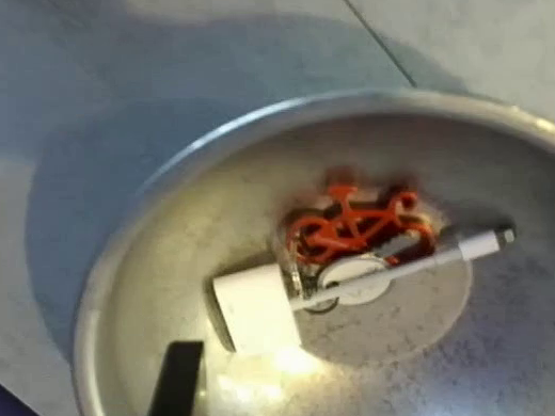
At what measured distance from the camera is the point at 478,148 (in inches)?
9.93

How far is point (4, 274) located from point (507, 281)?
204 millimetres

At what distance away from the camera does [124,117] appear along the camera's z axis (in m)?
0.31

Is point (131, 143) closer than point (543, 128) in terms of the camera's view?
No

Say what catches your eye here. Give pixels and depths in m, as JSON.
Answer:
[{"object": "bowl", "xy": [498, 352], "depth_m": 0.308}]

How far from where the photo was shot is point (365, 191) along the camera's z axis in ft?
0.96

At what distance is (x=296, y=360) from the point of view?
0.32 meters

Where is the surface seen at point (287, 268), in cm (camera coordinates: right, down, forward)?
(0.4, 2.4, 30.6)

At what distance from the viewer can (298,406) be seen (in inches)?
12.79

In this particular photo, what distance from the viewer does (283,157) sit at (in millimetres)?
273

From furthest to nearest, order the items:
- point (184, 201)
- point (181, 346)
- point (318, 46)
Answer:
point (318, 46) → point (184, 201) → point (181, 346)

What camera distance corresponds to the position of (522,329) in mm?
302

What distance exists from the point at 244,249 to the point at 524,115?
0.13 m

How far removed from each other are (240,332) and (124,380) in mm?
52

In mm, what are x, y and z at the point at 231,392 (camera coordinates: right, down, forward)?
(-19, 77, 322)

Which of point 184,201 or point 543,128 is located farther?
point 184,201

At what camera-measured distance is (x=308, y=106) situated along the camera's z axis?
0.21 metres

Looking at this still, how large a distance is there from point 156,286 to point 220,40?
0.09m
